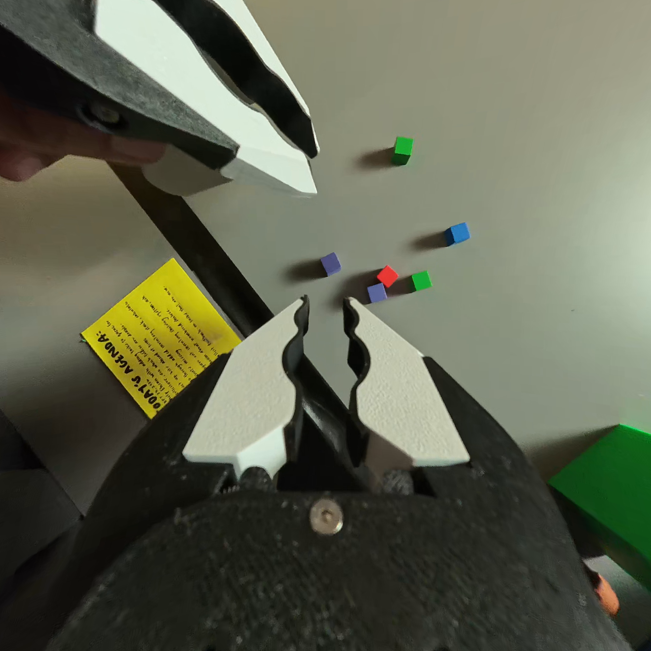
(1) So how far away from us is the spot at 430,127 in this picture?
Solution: 176 mm
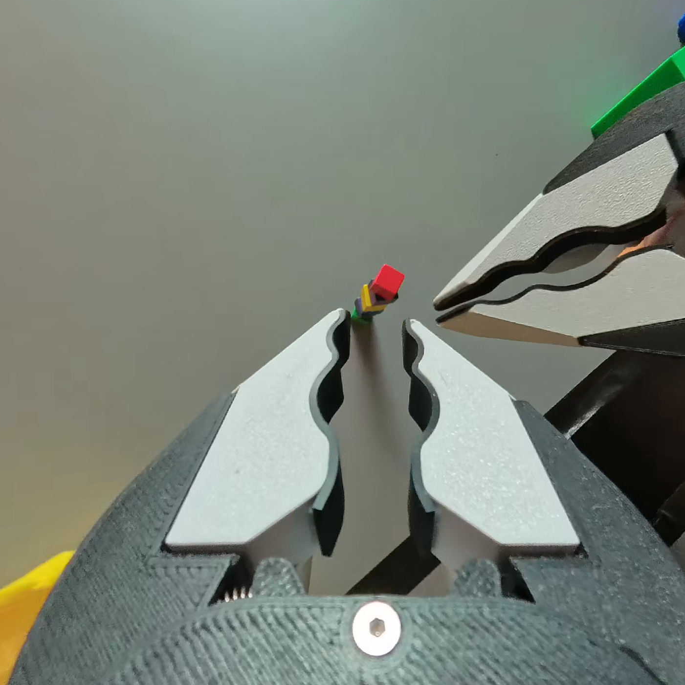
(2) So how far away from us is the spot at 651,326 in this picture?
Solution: 122 mm
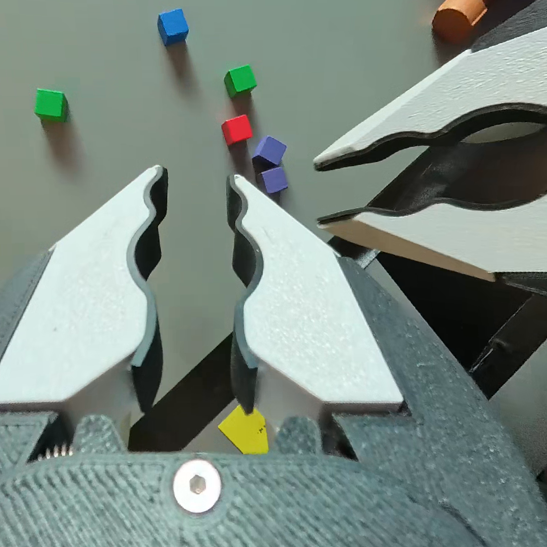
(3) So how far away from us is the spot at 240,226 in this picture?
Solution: 104 mm
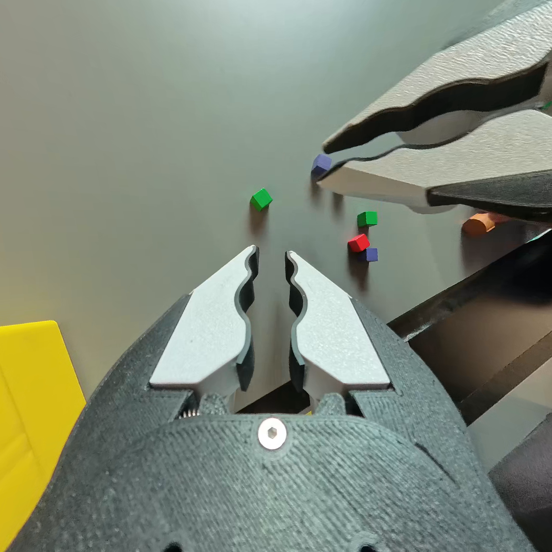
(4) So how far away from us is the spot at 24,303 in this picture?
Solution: 125 mm
